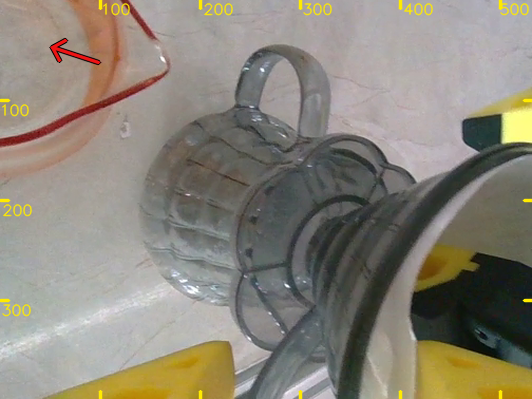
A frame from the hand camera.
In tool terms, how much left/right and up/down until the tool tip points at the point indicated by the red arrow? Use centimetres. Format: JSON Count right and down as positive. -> {"right_cm": -12.0, "down_cm": -5.6}
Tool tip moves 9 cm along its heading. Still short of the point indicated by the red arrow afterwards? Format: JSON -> {"result": true}
